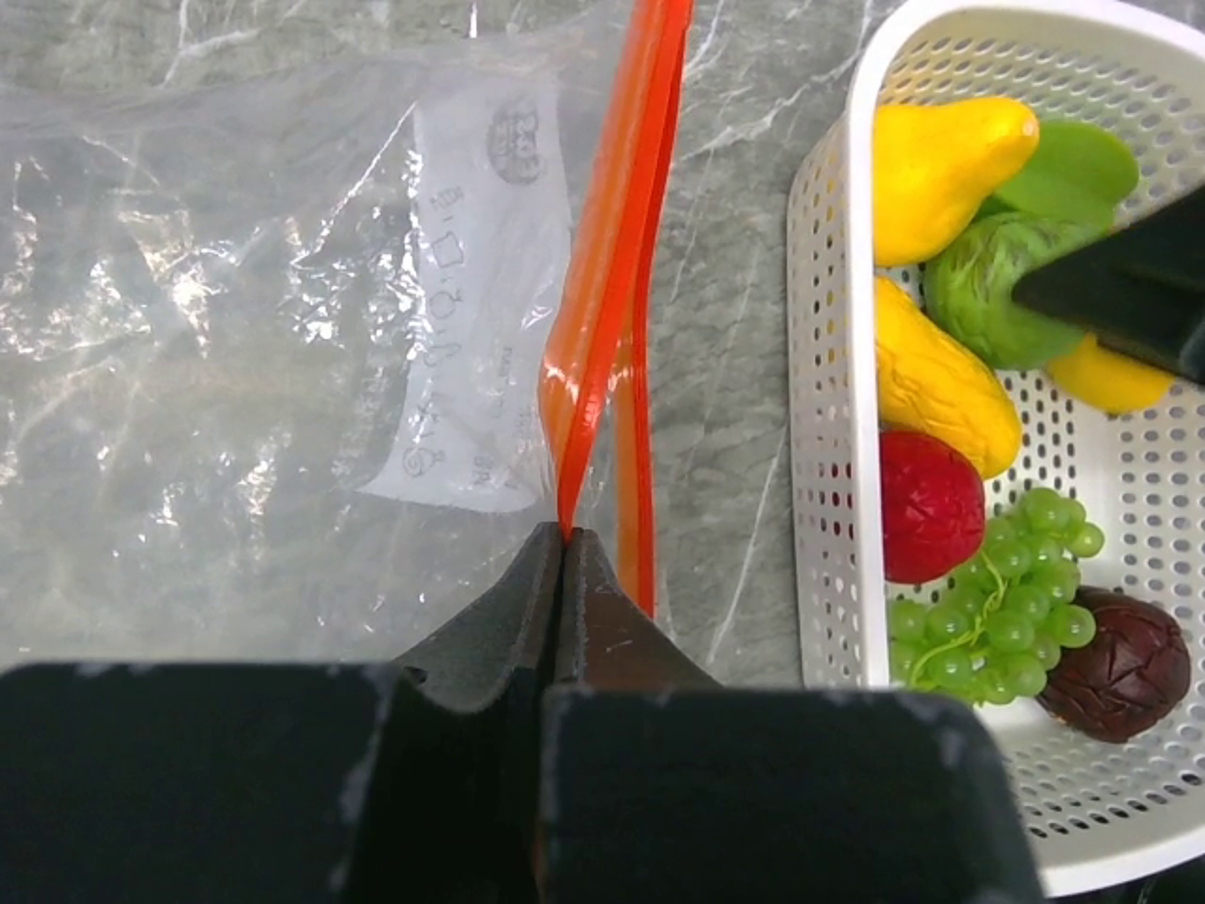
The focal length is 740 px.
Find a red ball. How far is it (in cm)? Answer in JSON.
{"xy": [934, 518], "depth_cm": 29.7}
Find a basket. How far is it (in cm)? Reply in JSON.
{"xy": [1115, 814], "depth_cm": 33.1}
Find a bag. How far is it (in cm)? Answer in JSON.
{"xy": [324, 309], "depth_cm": 28.7}
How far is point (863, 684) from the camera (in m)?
0.265
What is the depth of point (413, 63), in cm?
30.0
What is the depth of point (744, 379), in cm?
34.5
